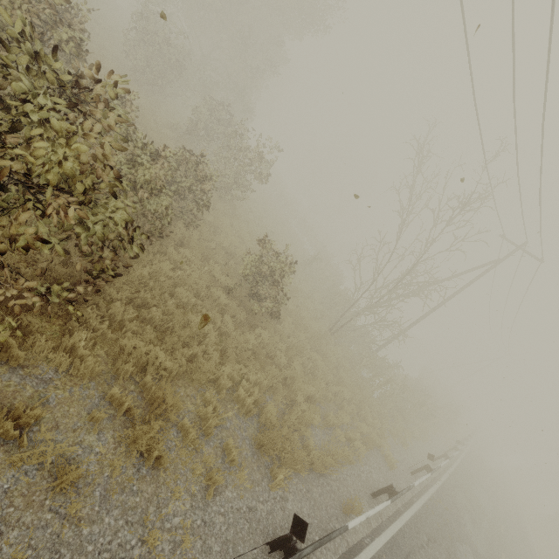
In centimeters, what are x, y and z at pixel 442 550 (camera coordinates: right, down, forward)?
(532, 886, 913)

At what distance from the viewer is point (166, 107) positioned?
64.3 ft

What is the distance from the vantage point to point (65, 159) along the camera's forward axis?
3297 mm

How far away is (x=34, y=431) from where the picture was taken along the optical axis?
10.9 feet

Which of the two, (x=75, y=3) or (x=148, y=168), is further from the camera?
(x=75, y=3)

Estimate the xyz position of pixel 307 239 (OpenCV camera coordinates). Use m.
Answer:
(3.39, -4.89, 34.41)

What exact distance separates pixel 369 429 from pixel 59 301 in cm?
1064

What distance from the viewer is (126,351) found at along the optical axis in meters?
4.79

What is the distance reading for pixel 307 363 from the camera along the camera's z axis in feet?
34.8

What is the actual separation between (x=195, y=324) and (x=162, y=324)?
2.29ft

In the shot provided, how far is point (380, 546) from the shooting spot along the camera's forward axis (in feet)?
22.5

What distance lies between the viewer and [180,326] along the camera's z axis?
6.36 meters

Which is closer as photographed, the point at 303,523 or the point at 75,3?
the point at 303,523

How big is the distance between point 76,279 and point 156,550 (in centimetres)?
429

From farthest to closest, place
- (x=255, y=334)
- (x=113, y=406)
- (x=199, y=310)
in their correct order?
1. (x=255, y=334)
2. (x=199, y=310)
3. (x=113, y=406)

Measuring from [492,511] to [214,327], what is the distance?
23.1 meters

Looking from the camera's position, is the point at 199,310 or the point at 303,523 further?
the point at 199,310

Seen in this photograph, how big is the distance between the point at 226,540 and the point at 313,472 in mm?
3196

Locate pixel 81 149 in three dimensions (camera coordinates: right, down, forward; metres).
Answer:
(-2.04, -1.34, 2.88)

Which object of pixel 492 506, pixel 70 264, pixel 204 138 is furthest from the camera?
pixel 492 506

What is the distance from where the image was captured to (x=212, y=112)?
54.9 ft

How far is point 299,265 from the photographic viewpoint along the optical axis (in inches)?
792
